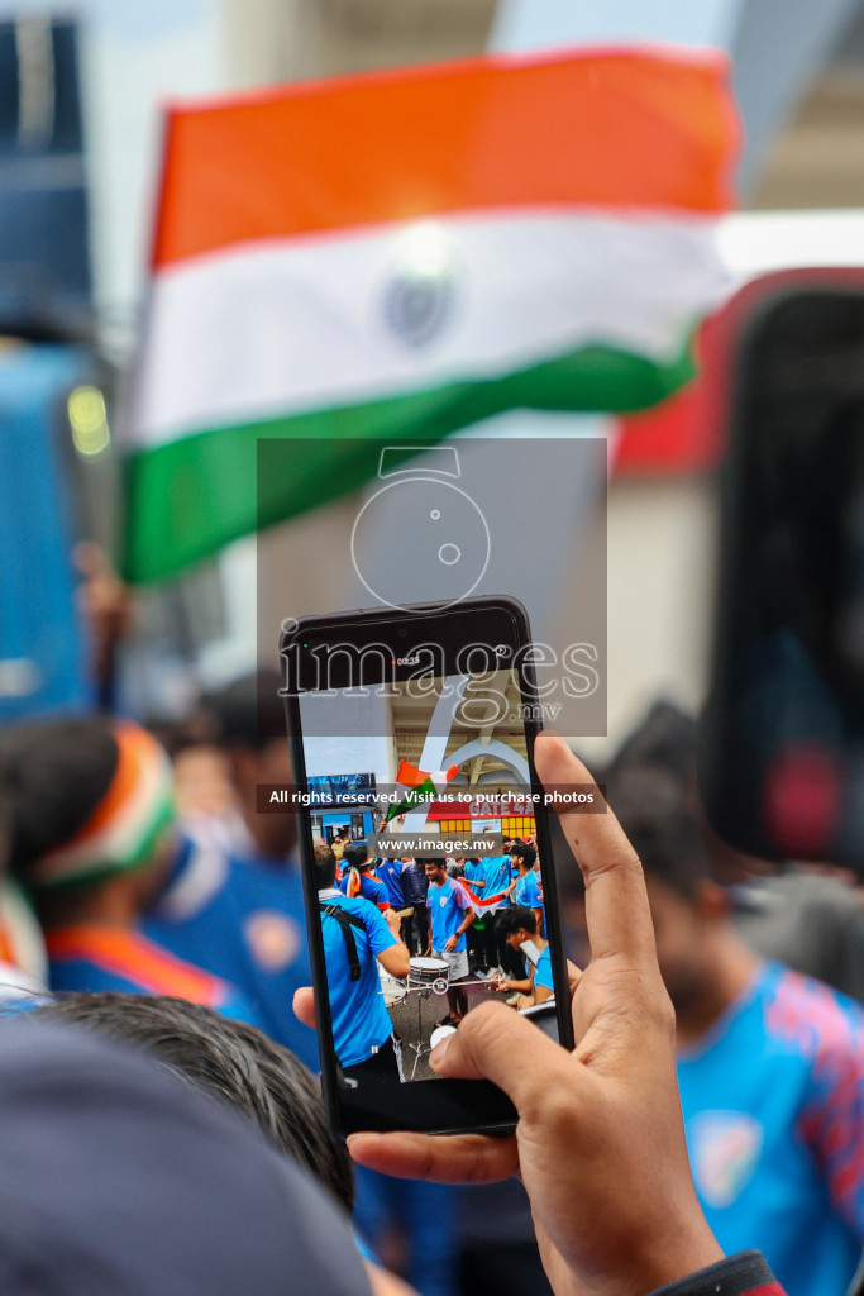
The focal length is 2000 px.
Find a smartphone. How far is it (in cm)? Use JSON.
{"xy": [420, 815], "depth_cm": 61.3}
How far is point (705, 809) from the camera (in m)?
0.783
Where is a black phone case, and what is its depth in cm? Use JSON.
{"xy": [420, 1094], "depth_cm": 61.7}
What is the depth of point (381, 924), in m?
0.618
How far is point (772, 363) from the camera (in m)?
0.885
